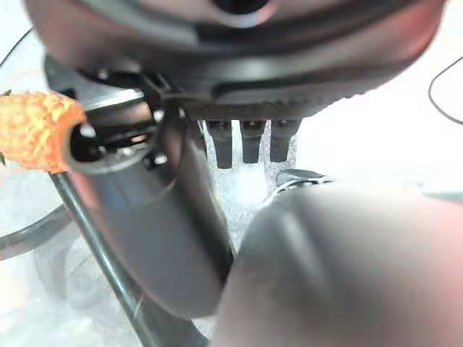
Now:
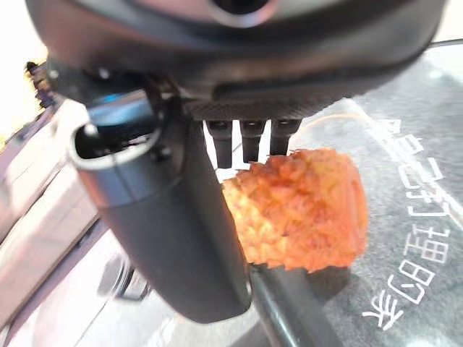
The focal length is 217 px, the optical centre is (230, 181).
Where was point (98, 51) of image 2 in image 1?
on the gripper
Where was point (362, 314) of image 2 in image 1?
out of view
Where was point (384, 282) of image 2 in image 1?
out of view
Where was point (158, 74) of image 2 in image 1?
on the gripper
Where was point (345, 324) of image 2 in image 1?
out of view
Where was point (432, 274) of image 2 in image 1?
out of view
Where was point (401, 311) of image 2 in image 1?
out of view
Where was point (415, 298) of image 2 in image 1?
out of view
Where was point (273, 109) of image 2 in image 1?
on the gripper
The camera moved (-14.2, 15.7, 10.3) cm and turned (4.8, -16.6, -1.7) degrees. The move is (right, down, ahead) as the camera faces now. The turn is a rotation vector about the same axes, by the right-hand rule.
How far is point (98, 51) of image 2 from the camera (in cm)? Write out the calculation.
In image 1: it moves with the camera, so can't triangulate
Depth: about 4.3 cm
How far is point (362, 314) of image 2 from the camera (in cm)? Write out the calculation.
In image 1: out of view, so can't triangulate
Depth: about 14.4 cm
